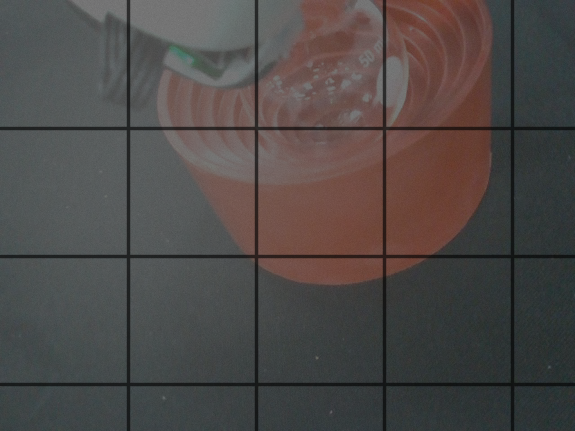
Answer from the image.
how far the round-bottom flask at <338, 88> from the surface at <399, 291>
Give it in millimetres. about 60 mm
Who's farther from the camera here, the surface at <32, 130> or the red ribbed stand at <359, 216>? the surface at <32, 130>
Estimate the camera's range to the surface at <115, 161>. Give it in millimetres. about 225 mm
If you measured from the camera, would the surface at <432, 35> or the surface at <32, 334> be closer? the surface at <432, 35>
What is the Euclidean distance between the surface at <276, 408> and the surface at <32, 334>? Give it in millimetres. about 90 mm
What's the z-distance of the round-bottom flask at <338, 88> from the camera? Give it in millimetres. about 148 mm
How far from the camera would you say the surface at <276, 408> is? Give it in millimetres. about 148 mm
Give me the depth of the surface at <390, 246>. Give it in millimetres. about 151 mm
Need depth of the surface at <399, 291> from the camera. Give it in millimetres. about 158 mm
